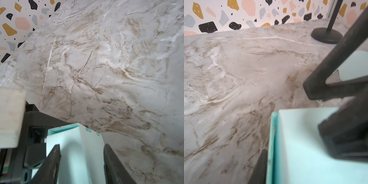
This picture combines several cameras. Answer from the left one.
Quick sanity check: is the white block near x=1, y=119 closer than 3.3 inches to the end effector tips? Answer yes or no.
Yes
